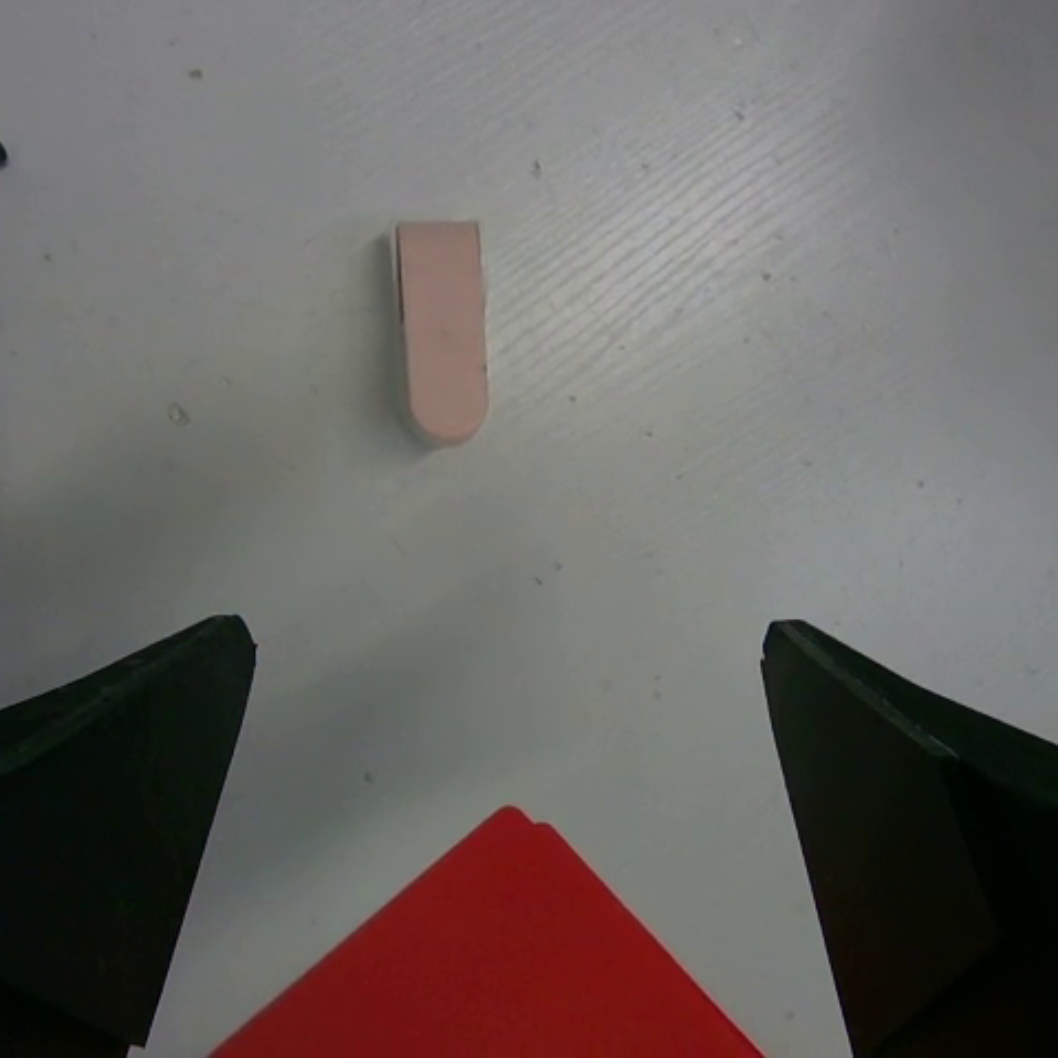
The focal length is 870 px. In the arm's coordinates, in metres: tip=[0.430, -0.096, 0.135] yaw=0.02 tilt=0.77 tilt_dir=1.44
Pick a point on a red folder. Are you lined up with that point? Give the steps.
Red folder: at (505, 953)
Going straight down, the gripper lands at: (462, 539)
Offset right in the picture ~ 0.012 m
Offset up in the picture ~ -0.148 m
Picture right, in the arm's axes = (cos(yaw), sin(yaw)) = (cos(0.02), sin(0.02)) = (1.000, 0.020)
Picture up, in the arm's axes = (-sin(yaw), cos(yaw)) = (-0.020, 1.000)
Move = offset right * picture right + offset up * picture up = 0.012 * (1.000, 0.020) + (-0.148) * (-0.020, 1.000) = (0.015, -0.148) m
Target = tip + move = (0.430, -0.096) + (0.015, -0.148) = (0.445, -0.244) m
Length of the move = sqrt(0.015**2 + (-0.148)**2) = 0.149 m
Lined up (within 0.02 m)? 0.149 >= 0.02, so no
